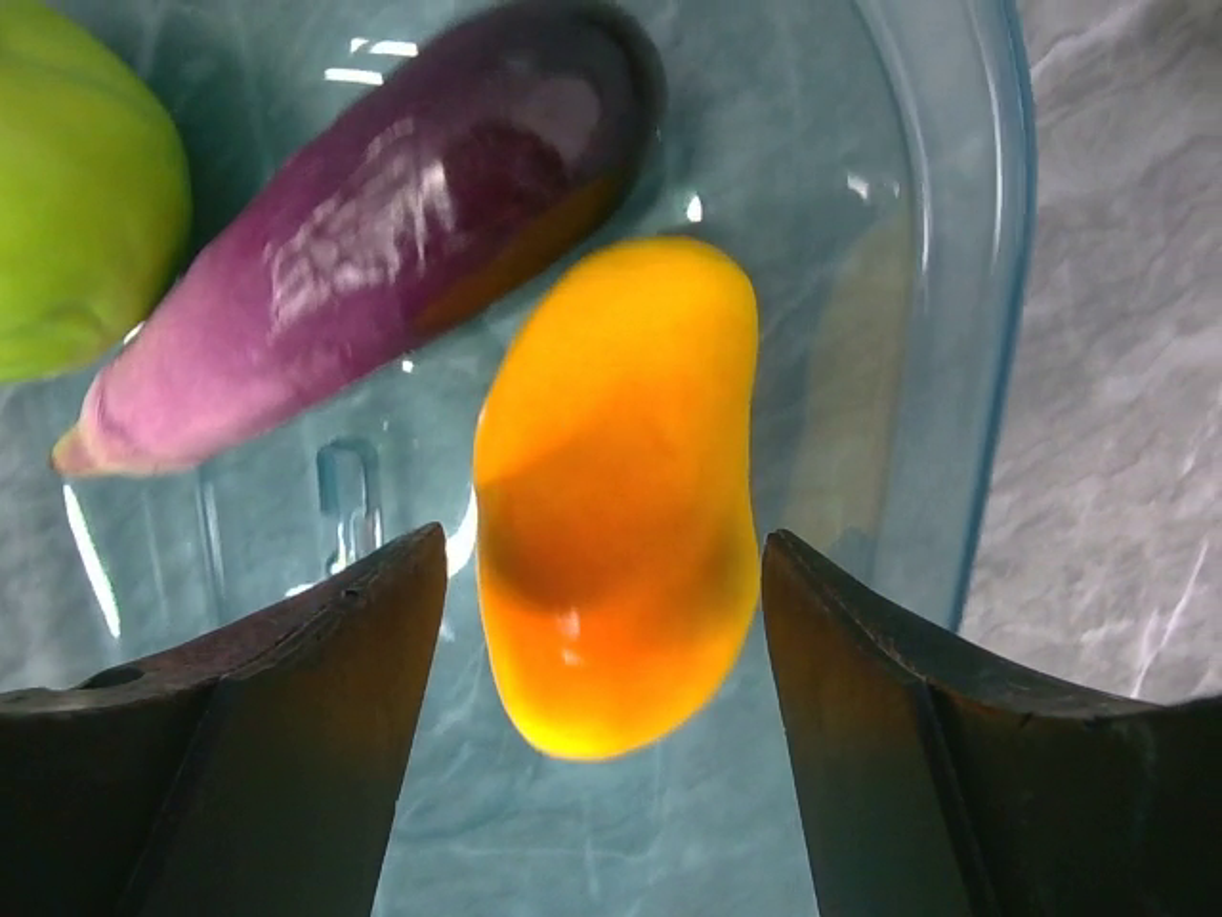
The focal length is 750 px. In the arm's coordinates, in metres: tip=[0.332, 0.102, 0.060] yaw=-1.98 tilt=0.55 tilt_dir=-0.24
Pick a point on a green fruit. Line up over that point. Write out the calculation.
Green fruit: pixel (96, 186)
Going straight down, the gripper lands at: (599, 547)
Offset right in the picture ≈ -0.095 m
Offset up in the picture ≈ 0.068 m
Picture right, in the arm's axes = (cos(yaw), sin(yaw)) = (cos(-1.98), sin(-1.98)) = (-0.398, -0.917)
Picture up, in the arm's axes = (-sin(yaw), cos(yaw)) = (0.917, -0.398)
Move = offset right × picture right + offset up × picture up = -0.095 × (-0.398, -0.917) + 0.068 × (0.917, -0.398) = (0.100, 0.060) m
New position = tip + move = (0.332, 0.102) + (0.100, 0.060) = (0.432, 0.162) m
Distance to move = √(0.100² + 0.060²) = 0.117 m
Lined up before moving (within 0.02 m)? 0.117 ≥ 0.02, so no
